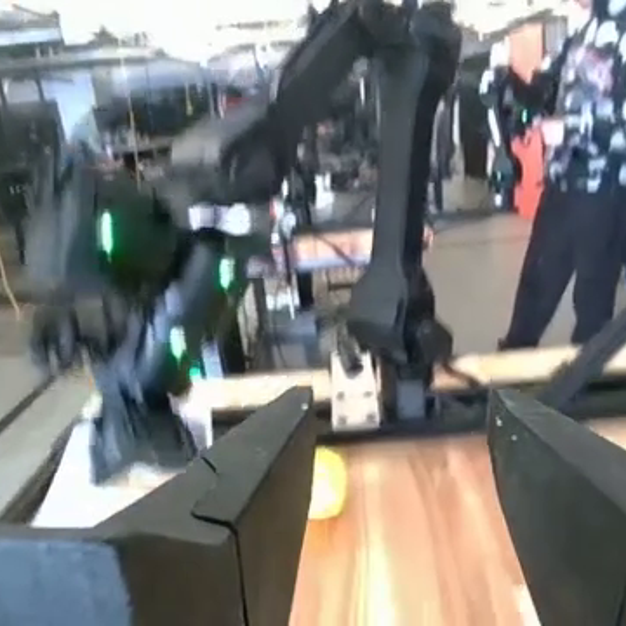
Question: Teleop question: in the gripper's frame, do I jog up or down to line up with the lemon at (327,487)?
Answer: In the end effector's frame, pointing straight at the lemon at (327,487) requires the gripper to move down.

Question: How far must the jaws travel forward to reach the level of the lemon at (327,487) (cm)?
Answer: The approach-axis offset between the TCP and the lemon at (327,487) is 29.6 cm.

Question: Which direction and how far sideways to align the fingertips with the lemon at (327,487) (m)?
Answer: Measured left/right from the fingertips, the lemon at (327,487) sits 0.035 m to the left.

